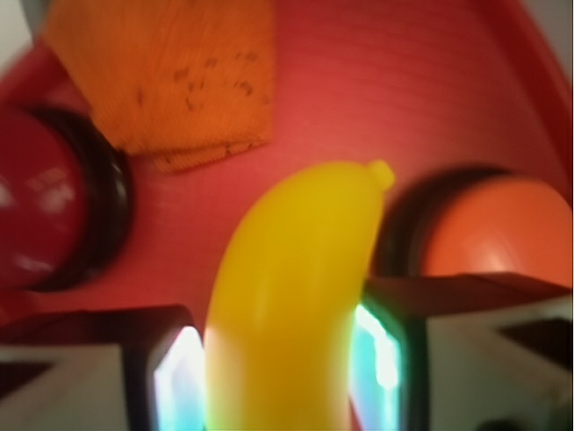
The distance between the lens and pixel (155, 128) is 4.1 in.
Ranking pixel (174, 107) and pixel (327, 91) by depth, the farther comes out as pixel (327, 91).
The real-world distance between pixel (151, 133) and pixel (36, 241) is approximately 2.4 in.
